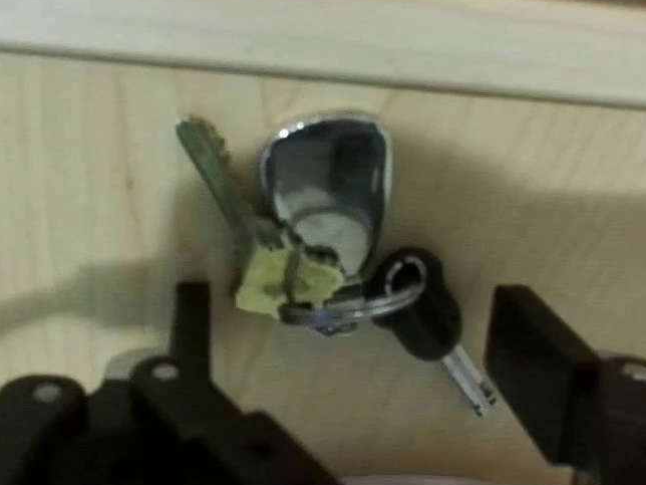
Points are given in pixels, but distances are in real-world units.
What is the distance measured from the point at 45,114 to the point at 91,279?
3.8cm

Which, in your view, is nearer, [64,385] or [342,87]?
[64,385]

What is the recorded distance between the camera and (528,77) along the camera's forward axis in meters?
0.147

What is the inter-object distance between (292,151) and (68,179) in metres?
0.044

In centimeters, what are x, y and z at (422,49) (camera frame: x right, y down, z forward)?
(1.8, -3.5, 13.9)

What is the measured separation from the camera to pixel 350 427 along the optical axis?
0.191m

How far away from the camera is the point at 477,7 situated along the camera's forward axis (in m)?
0.138

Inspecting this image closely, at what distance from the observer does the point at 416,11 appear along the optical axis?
13.5 cm

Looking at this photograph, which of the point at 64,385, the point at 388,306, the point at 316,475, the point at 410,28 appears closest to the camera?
the point at 316,475

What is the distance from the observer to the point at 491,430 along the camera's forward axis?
20.3cm

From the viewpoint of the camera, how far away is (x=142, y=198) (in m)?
0.144

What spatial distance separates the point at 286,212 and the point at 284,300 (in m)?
0.021

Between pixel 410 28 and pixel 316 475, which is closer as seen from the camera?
pixel 316 475

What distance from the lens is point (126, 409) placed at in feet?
0.380

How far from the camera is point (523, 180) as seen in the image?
0.161 meters

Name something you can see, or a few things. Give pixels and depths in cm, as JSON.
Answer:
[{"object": "grey-green key", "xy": [216, 166], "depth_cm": 14.1}, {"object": "black-headed key", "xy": [429, 316], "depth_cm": 17.0}, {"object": "keys", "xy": [324, 269], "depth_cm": 15.6}, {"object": "shiny fob", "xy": [329, 176], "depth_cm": 14.8}]

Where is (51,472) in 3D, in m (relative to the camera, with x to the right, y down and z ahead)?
(-0.037, 0.032, 0.097)

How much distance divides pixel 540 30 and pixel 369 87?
33 millimetres
